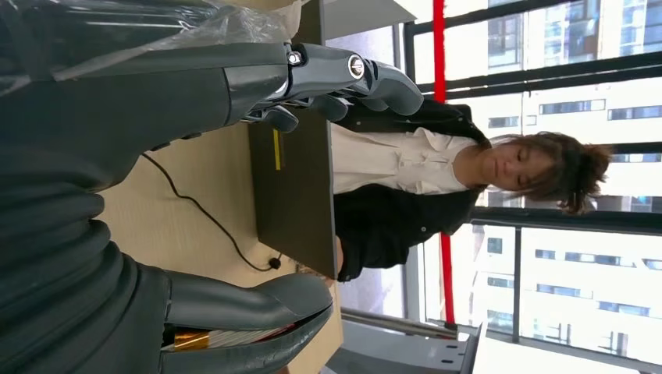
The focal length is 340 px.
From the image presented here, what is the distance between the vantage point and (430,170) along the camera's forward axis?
2.724 ft

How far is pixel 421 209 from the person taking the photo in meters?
0.84
